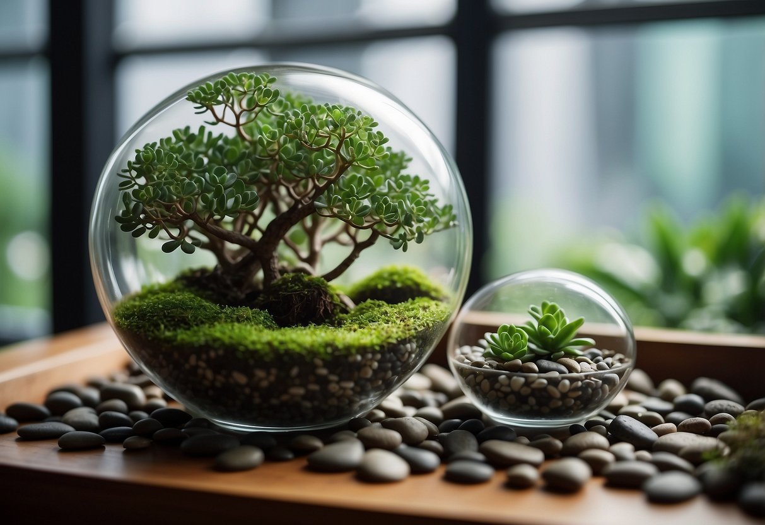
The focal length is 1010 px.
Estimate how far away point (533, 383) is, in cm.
53.4
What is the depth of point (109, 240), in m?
0.573
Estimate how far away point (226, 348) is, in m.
0.505
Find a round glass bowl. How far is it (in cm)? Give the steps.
Position in the image: (270, 351)
Edges: (108, 317), (469, 229)
Size in pixels = √((469 − 108)² + (317 − 229)²) = 372 px
Physical size ≈ 20.0 cm
Distance from the camera = focal length × physical size ÷ size in pixels = 1010 × 20.0 ÷ 372 = 54.3 cm
